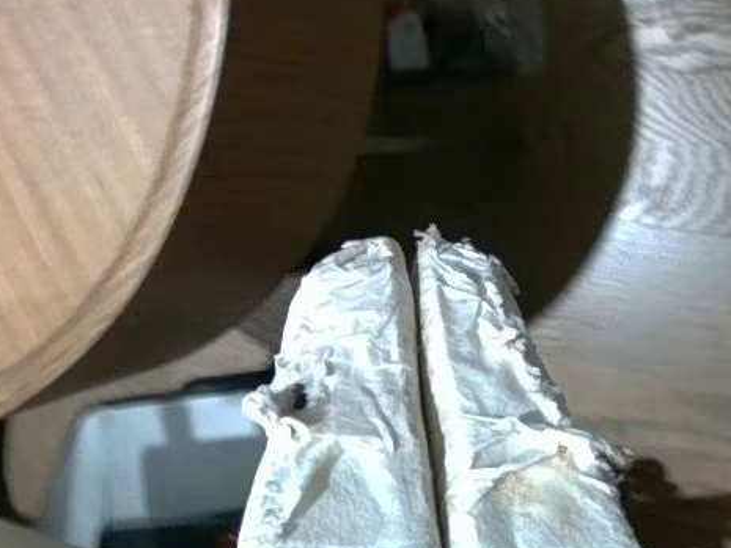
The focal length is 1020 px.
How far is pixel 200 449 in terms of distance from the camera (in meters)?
0.774

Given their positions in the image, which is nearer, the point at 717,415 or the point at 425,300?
the point at 425,300

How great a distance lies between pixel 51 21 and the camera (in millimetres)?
382

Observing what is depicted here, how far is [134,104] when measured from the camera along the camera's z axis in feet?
1.232

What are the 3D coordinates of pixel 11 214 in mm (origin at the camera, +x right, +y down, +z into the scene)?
(-144, -24, 405)

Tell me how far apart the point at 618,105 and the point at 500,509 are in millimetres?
835

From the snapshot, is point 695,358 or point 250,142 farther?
point 695,358

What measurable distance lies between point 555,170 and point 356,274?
31.96 inches

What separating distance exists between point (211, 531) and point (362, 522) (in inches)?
28.78

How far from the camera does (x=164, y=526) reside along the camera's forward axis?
796 mm

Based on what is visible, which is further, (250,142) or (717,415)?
(717,415)

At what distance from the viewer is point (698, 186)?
86.2 centimetres

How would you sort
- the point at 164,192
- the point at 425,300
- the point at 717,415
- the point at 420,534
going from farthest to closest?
the point at 717,415 > the point at 164,192 > the point at 425,300 > the point at 420,534

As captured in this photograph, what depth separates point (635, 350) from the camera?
2.936 feet

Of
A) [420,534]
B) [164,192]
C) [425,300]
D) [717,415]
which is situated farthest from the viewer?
[717,415]

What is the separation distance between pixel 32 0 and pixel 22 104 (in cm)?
4.0

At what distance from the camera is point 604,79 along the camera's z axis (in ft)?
2.890

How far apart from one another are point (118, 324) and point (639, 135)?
1.955 feet

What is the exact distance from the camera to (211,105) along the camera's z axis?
363 mm

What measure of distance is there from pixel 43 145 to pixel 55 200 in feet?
0.071

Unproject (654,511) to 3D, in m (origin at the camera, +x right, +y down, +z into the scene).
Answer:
(0.257, 0.213, 0.904)

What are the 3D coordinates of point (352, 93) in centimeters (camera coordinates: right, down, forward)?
(-0.7, -8.1, 46.4)

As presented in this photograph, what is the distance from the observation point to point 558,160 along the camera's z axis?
0.902 meters
